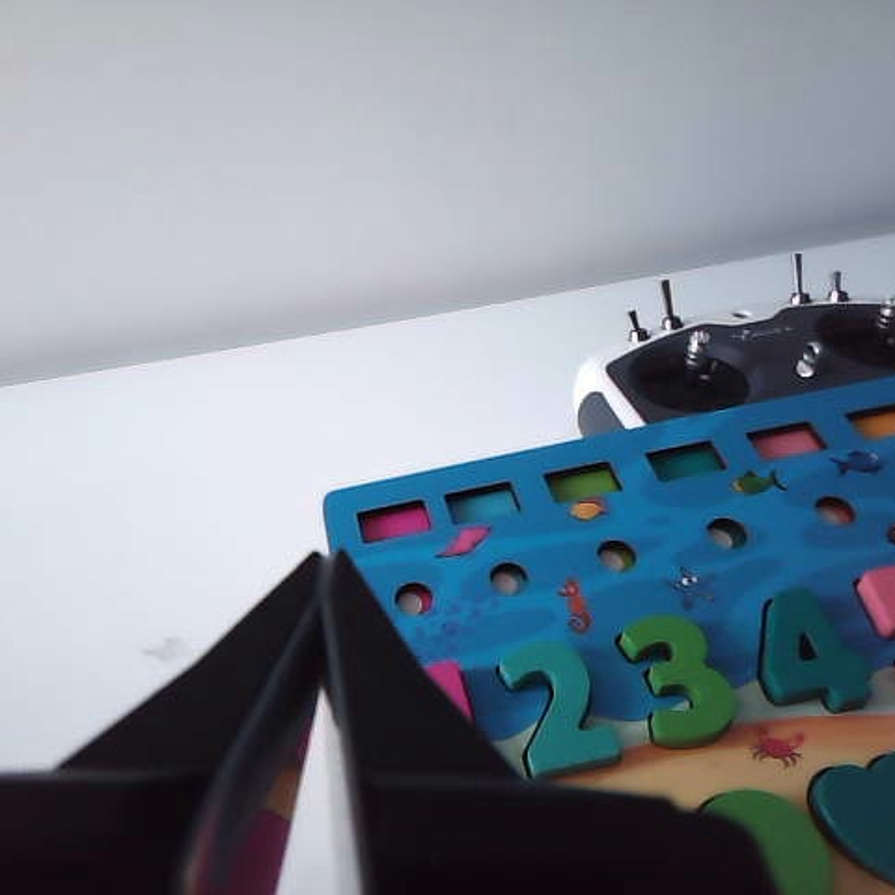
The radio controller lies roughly 30.0 cm from the fingertips.
